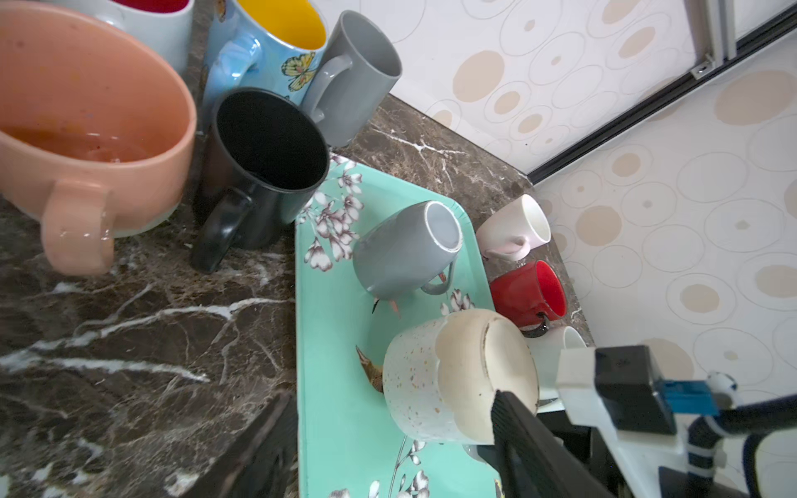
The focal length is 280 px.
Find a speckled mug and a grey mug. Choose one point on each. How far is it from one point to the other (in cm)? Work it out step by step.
Speckled mug: pixel (431, 379), depth ≈ 19.7 cm
Grey mug: pixel (401, 254), depth ≈ 26.2 cm
Difference in the image plane ≈ 8.3 cm
Depth difference = 26.2 - 19.7 = 6.5 cm
Total distance = √(difference in the image plane² + depth difference²) = √(8.3² + 6.5²) = 10.5 cm
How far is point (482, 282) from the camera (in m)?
0.45
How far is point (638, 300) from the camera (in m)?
0.69
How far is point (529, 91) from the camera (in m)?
0.62
